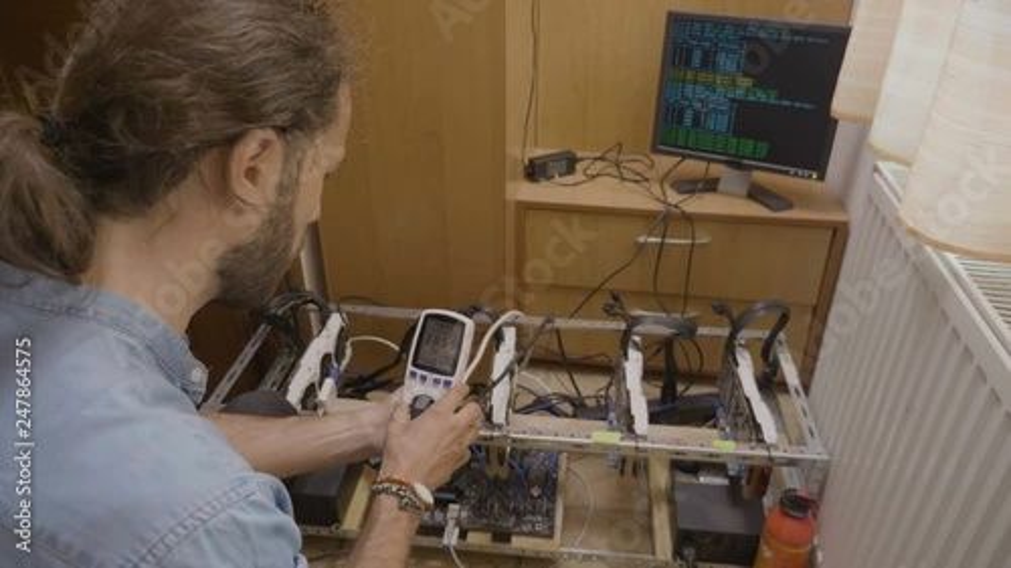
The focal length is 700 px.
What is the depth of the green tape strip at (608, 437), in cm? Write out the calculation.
Edges: (591, 435), (621, 438)
Real size ≈ 6.0 cm
Size in pixels = √((621 − 591)² + (438 − 435)²) = 30 px
Depth = focal length × real size / size in pixels = 700 × 6.0 / 30 = 140.0 cm
